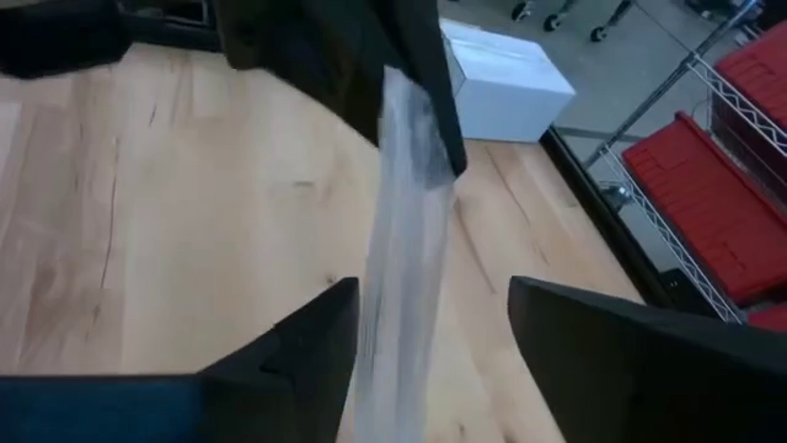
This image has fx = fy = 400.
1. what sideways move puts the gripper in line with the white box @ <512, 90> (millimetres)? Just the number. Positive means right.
113
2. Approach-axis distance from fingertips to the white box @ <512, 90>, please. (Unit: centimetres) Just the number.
35.0
